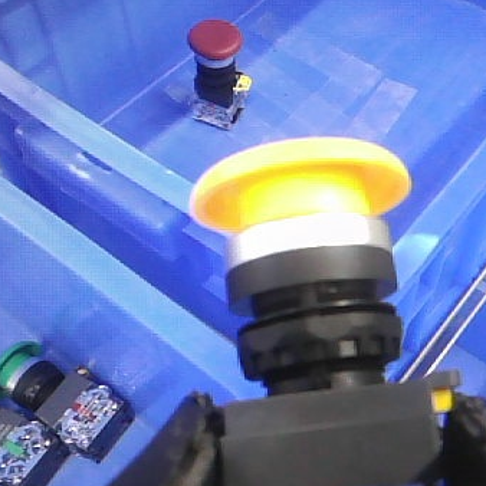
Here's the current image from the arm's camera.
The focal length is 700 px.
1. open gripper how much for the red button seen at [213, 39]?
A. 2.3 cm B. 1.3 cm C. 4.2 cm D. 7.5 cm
C.
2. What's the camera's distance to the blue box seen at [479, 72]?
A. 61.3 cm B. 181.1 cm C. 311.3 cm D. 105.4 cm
A.
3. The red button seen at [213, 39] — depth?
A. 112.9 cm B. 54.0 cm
B.
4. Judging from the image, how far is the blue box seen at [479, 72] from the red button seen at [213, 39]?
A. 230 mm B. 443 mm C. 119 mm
A.
